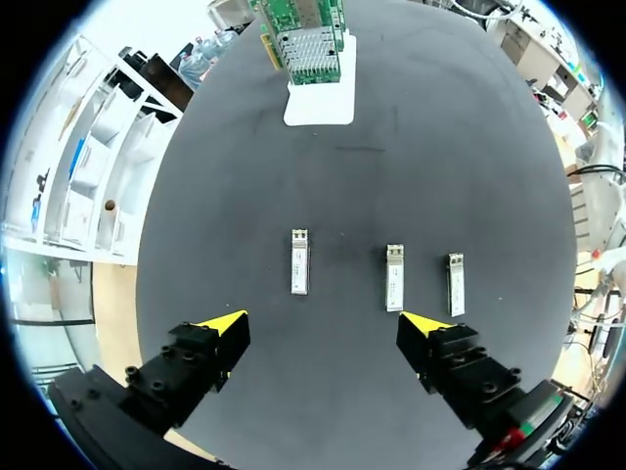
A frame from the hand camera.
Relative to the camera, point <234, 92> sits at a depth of twenty-four centimetres.
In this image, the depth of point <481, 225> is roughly sixteen centimetres.
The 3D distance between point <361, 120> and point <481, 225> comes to seventeen centimetres.
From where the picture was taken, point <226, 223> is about twenty-one centimetres away.
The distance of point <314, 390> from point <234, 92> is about forty-one centimetres.
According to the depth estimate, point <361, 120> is twenty centimetres from the camera.
